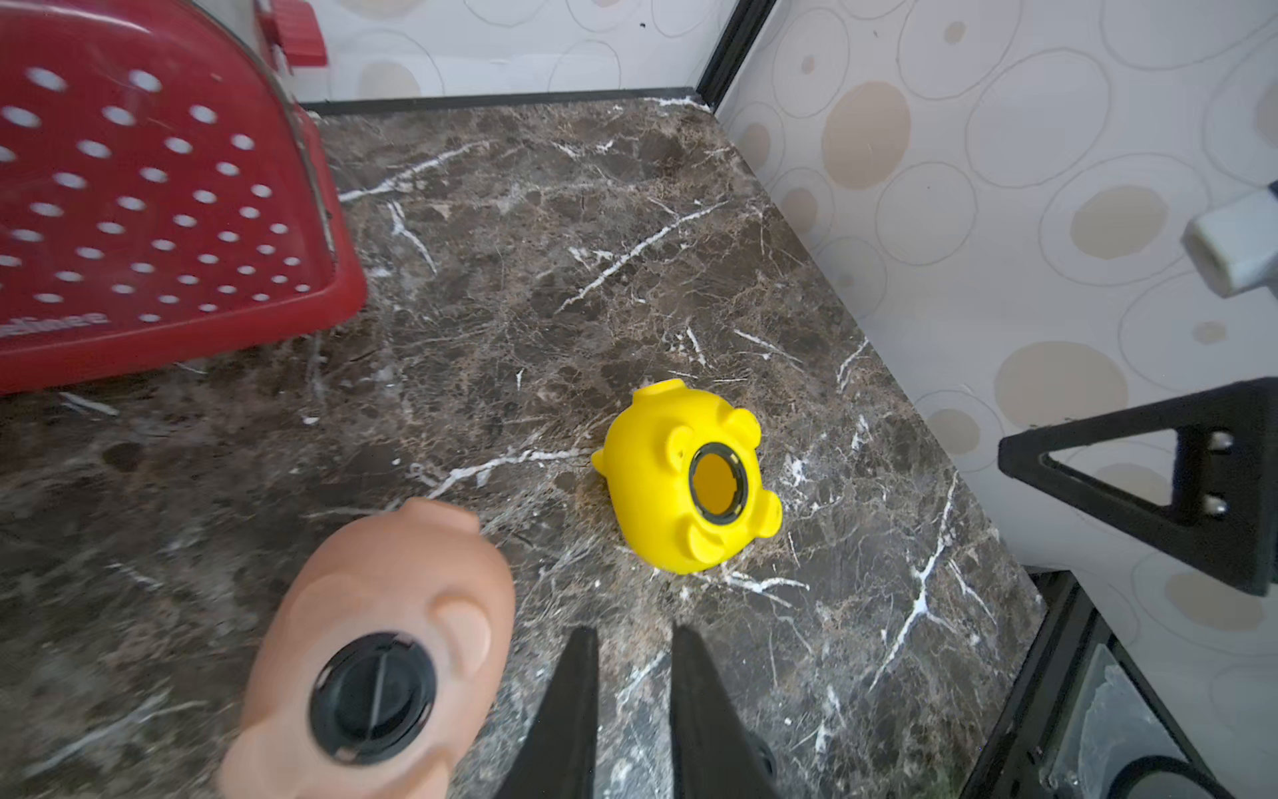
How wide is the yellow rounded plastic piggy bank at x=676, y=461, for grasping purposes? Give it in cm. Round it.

10

